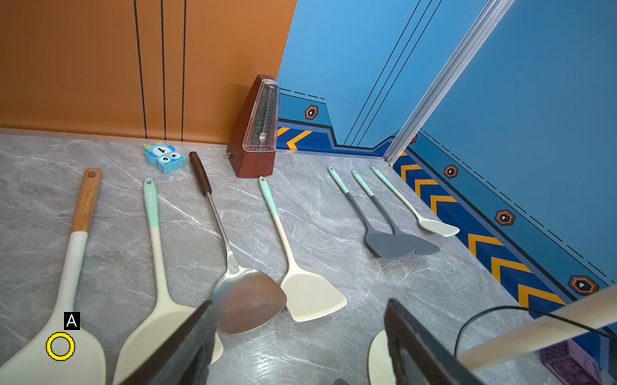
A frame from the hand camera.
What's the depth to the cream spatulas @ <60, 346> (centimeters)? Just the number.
21.6
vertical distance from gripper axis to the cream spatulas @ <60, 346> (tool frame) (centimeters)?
down by 14.3
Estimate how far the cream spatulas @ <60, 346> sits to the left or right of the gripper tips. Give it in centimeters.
left by 24.3
